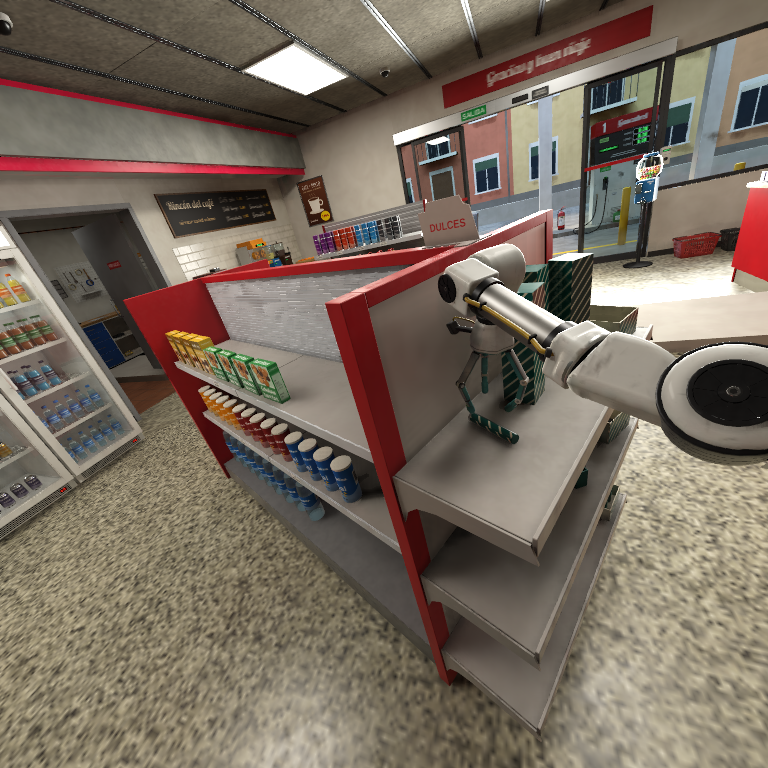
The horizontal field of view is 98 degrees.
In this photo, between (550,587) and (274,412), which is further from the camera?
(274,412)

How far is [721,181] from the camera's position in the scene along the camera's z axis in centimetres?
425.1

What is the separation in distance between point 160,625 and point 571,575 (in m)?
1.801

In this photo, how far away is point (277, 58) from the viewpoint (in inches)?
122.06

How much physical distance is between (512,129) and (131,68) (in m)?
16.706

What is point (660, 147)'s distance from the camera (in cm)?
430.9

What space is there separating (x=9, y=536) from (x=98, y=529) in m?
0.797

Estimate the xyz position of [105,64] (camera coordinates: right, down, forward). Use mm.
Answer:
(-2193, -2516, 2611)

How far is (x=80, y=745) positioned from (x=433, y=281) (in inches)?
79.31

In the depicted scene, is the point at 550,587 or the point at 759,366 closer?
the point at 759,366

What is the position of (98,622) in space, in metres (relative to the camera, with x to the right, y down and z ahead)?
(-1.401, 1.171, 1.628)

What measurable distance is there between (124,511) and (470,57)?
6.253m

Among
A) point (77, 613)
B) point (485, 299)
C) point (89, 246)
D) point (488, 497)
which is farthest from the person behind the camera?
point (89, 246)

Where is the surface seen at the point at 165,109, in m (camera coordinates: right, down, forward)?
(-2.380, -2.991, 3.612)

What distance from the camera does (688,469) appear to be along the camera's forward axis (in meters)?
1.644

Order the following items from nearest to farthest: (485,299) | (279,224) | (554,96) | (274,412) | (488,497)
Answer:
(485,299) < (488,497) < (274,412) < (279,224) < (554,96)

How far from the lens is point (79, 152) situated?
9.116 feet

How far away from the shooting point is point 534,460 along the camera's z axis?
2.121ft

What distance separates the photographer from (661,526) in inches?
56.30

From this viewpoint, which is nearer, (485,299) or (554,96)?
(485,299)

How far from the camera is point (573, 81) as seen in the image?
4.158m

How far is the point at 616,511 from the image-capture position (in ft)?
4.199

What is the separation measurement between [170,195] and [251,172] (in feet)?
3.715
